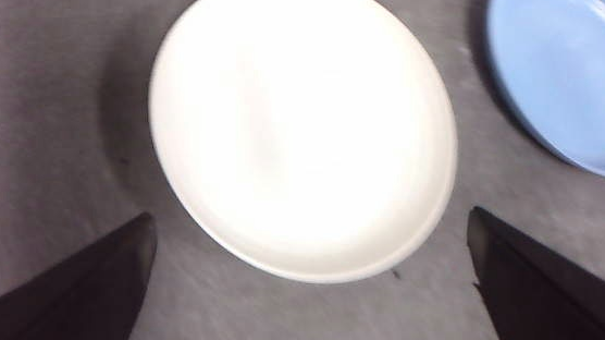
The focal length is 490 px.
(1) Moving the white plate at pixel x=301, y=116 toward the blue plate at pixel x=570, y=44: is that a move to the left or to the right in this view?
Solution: right
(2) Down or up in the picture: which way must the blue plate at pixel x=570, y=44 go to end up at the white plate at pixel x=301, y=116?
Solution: down
